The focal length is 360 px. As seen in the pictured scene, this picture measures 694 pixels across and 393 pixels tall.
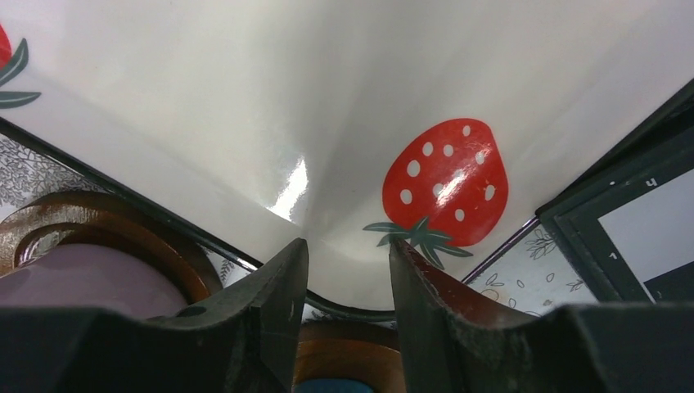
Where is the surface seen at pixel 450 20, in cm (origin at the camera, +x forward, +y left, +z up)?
(10.8, -3.1, 5.5)

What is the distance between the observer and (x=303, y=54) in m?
0.117

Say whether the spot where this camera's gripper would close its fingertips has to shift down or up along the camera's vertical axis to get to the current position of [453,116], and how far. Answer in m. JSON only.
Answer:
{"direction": "up", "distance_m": 0.047}

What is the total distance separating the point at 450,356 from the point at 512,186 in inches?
3.56

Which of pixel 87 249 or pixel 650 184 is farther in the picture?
pixel 87 249

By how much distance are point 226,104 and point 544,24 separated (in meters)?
0.108

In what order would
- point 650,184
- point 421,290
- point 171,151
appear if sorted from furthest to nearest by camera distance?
point 171,151 > point 650,184 > point 421,290

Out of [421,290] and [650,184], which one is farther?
[650,184]

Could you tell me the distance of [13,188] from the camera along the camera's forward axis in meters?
0.158

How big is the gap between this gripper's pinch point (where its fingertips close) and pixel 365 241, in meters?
0.008

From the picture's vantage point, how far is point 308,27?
0.113m

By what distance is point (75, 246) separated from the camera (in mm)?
153

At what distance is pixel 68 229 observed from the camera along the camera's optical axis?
6.01 inches

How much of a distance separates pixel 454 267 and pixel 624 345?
12.5cm

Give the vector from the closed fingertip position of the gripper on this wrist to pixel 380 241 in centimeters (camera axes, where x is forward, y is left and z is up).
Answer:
(0.2, -1.4, 0.1)

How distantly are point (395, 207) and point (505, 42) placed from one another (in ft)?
0.225

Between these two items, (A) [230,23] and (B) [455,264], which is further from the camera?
(B) [455,264]

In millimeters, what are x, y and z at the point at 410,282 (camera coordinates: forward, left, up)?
(99, -17, -23)

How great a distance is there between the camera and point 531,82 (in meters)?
0.114

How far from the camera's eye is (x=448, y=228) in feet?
0.472

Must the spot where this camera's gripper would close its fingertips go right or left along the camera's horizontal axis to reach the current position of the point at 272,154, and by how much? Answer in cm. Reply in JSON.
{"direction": "left", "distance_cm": 2.9}

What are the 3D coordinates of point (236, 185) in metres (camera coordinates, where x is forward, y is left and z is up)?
(0.145, 0.047, 0.006)

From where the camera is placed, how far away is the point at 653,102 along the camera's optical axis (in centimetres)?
11.2

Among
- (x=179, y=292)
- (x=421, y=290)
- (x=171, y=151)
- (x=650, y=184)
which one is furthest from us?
(x=179, y=292)

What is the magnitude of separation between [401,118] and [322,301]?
94 mm

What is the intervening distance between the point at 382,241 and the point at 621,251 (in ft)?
0.285

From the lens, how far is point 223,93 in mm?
126
